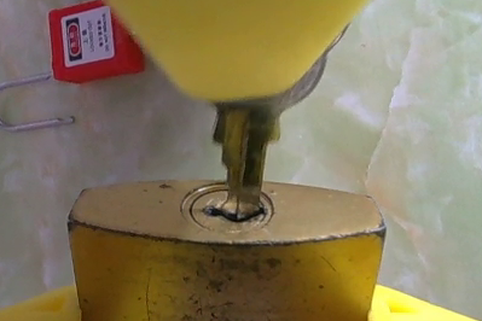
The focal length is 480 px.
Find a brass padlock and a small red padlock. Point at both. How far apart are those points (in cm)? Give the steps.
Brass padlock: pixel (215, 317), depth ≈ 6.8 cm
Small red padlock: pixel (92, 46), depth ≈ 24.7 cm
Gap in the image plane ≈ 9.6 cm
Depth gap = 24.7 − 6.8 = 17.9 cm
Distance = √(gap in the image plane² + depth gap²) = √(9.6² + 17.9²) = 20.3 cm
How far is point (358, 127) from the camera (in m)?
0.226
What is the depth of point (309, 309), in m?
0.069
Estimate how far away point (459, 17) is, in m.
0.214
